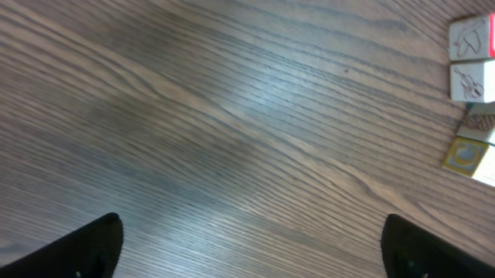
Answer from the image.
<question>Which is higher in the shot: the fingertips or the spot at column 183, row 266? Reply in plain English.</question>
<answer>In the shot, the fingertips appear higher than the spot at column 183, row 266.</answer>
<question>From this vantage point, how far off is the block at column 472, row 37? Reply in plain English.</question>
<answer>Roughly 7.3 inches from the viewpoint.</answer>
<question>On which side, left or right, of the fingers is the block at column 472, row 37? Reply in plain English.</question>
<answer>From what I can see, right.</answer>
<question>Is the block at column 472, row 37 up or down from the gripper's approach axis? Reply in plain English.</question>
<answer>Move the gripper up.</answer>
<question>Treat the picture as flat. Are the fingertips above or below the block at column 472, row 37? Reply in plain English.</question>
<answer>The fingertips appear below the block at column 472, row 37 in the picture.</answer>
